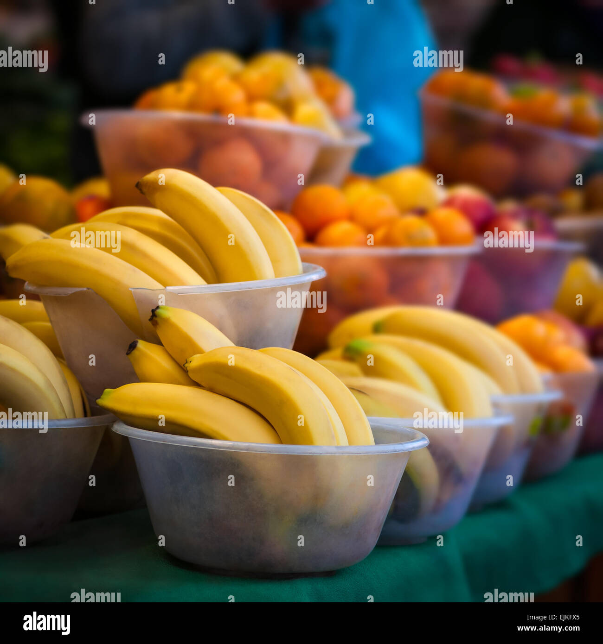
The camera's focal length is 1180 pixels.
Q1. Does the banana at (186, 412) stretch wider than 2 in?
1: No
2: Yes
A1. 1

Q2. Does the bowl of banana at (257, 456) stretch wider than 4.2 in?
1: Yes
2: No
A2. 1

Q3. Does the orange at (231, 165) stretch wider than 1.9 in?
1: No
2: Yes
A3. 2

Q4. Straight-line distance, the bowl of orange at (378, 246) to the bunch of banana at (157, 243)?
1: 15.9 in
2: 30.3 in
3: 8.3 in
4: 57.8 in
A4. 1

Q5. The bunch of banana at (157, 243) — real length?
1: 4.6 in
2: 6.5 in
3: 9.2 in
4: 12.9 in
A5. 3

